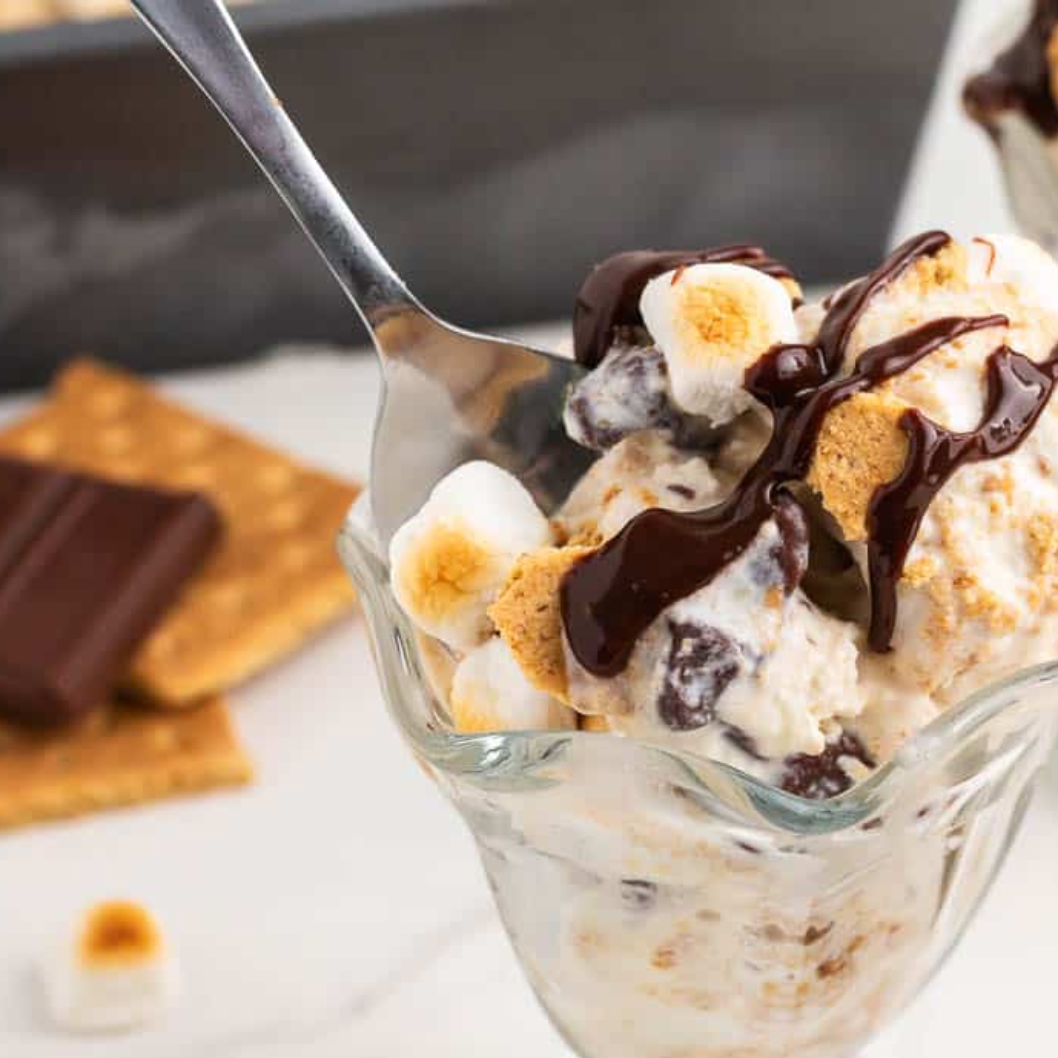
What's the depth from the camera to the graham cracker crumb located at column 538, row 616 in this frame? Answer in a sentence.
I'd say 406 millimetres.
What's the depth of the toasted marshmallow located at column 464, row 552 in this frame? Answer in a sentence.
I'd say 415 millimetres.
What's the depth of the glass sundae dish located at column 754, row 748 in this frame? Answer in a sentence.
I'd say 408 millimetres.
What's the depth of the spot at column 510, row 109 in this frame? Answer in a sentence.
I'd say 636 millimetres.
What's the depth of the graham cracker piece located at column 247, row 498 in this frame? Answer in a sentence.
I'd say 619 millimetres.
